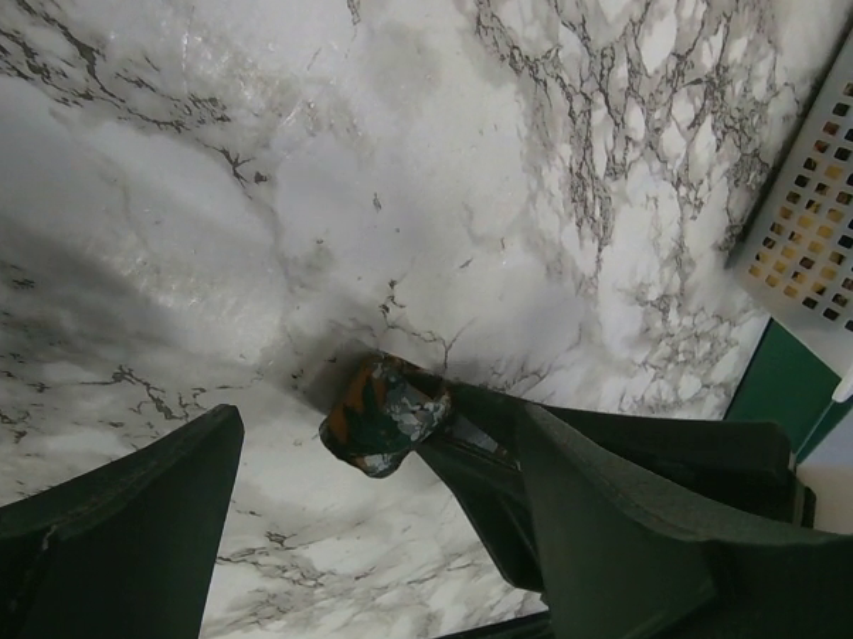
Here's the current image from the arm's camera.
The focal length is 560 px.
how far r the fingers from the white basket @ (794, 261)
Approximately 33.1 cm.
